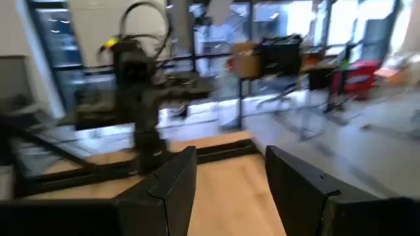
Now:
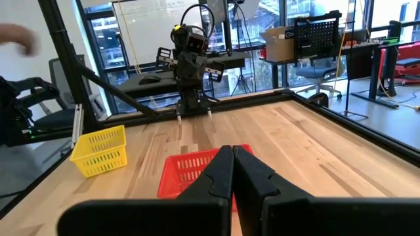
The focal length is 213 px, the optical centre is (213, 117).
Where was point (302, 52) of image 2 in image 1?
[266, 71]
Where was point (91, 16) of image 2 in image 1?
[42, 5]
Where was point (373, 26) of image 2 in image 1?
[329, 44]
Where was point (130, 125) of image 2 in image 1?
[75, 184]
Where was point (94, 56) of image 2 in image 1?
[44, 49]
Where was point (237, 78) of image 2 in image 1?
hidden
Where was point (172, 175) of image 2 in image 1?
out of view
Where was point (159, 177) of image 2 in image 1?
out of view
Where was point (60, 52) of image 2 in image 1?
out of view
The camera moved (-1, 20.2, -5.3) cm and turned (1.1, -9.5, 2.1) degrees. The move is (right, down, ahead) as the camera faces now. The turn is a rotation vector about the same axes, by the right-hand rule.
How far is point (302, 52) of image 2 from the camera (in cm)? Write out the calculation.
In image 1: (266, 71)
Lens distortion: small
With the camera's turn undone = (266, 71) rotated by (-1.1, 9.5, -2.1) degrees = (303, 70)
Disparity in y = 70 - 52 = 18 px
Pixels from centre = 70 - 117 = -47 px
Depth = (focal length × move down - pixels from centre × move ahead) / disparity = (213 × 20.2 - (-47) × (-5.3)) / 18 = (4302.6 - 249.1) / 18 = 4053.5 / 18 = 225.2 cm
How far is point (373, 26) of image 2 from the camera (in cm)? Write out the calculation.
In image 1: (329, 44)
Lens distortion: small
With the camera's turn undone = (329, 44) rotated by (-1.1, 9.5, -2.1) degrees = (376, 35)
Disparity in y = 35 - 26 = 9 px, too small to triangulate
Estimated depth ≈ 386.3 cm
